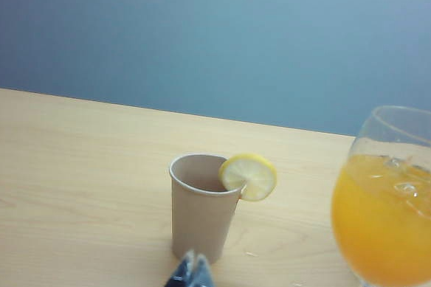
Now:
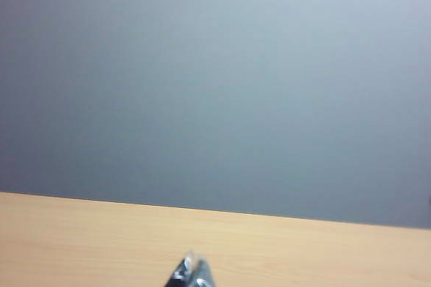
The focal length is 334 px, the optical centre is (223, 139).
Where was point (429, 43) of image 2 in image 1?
out of view
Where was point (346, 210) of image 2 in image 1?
hidden
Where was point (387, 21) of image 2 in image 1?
out of view
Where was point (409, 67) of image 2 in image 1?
out of view
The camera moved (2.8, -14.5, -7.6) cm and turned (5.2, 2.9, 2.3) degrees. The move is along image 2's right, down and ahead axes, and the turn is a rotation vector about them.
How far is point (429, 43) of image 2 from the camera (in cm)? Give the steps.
Same point in image 1: out of view, so can't triangulate
Depth ≈ 152.3 cm
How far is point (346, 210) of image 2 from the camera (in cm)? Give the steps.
Same point in image 1: hidden, so can't triangulate
Depth ≈ 209.9 cm
